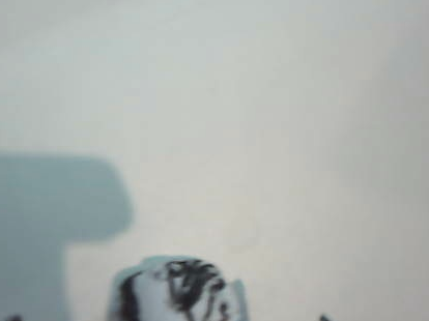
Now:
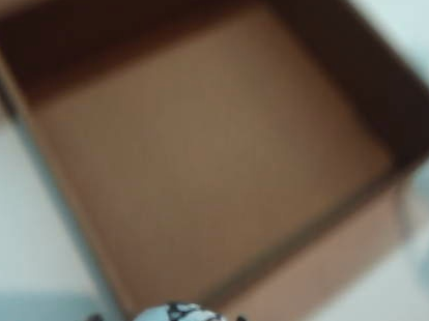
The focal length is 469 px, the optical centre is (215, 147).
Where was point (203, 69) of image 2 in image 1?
out of view
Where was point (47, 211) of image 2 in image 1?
out of view
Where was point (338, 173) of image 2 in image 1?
out of view
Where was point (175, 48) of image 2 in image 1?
out of view
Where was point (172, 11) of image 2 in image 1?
out of view
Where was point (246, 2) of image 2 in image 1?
out of view
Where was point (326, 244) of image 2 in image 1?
out of view
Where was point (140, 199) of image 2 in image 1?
out of view
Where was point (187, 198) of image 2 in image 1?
out of view
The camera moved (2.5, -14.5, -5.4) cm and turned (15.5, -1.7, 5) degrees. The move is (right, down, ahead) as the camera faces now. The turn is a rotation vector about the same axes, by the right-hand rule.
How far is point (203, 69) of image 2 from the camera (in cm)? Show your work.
Same point in image 1: out of view, so can't triangulate
Depth by eye ≈ 33.0 cm
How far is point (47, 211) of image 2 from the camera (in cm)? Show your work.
Same point in image 1: out of view, so can't triangulate
Depth by eye ≈ 27.8 cm
